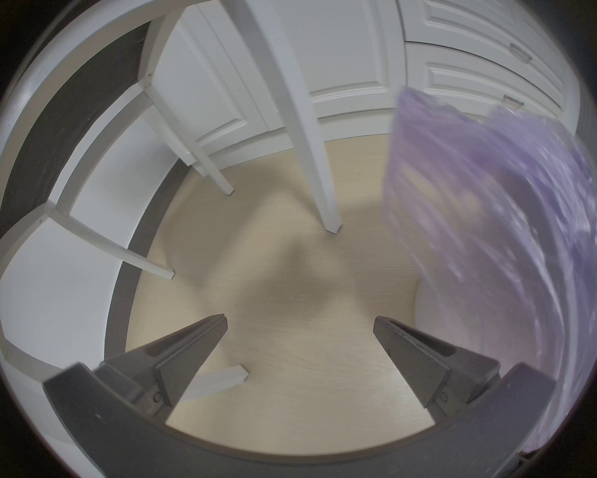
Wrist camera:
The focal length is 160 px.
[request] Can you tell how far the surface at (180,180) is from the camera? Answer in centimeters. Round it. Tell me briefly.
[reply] Maybe 71 cm.
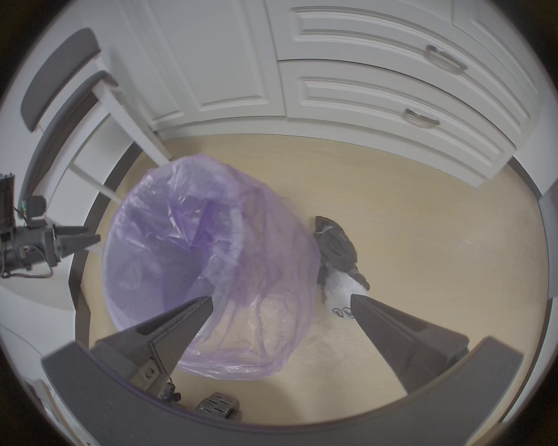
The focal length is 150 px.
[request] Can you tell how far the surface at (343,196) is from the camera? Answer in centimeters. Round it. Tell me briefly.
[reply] Maybe 38 cm.
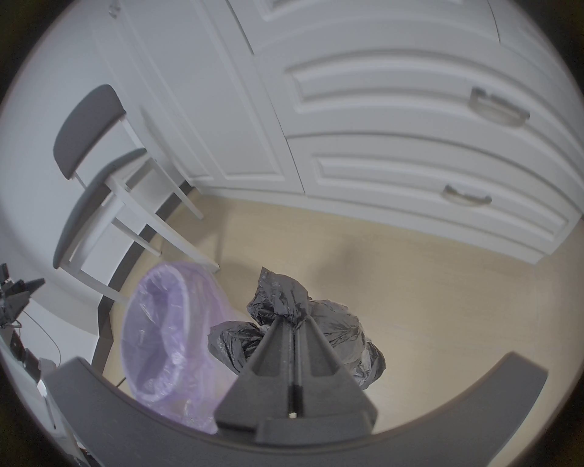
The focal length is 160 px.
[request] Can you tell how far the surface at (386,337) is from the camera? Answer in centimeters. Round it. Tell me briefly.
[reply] Maybe 26 cm.
